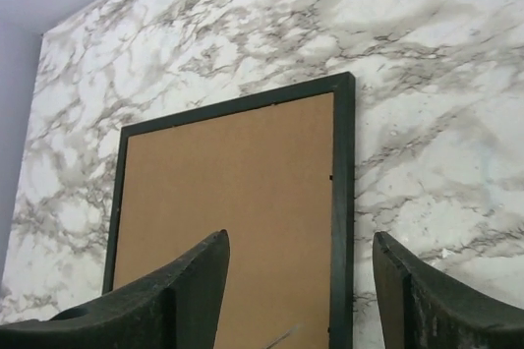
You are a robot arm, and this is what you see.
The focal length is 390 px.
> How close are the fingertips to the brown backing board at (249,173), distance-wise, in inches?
10.0
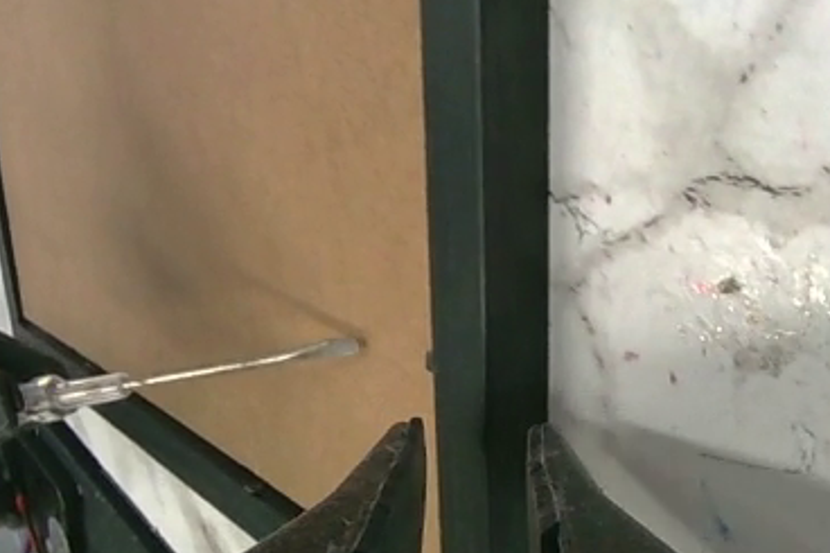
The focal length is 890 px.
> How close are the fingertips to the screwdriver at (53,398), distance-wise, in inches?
4.2
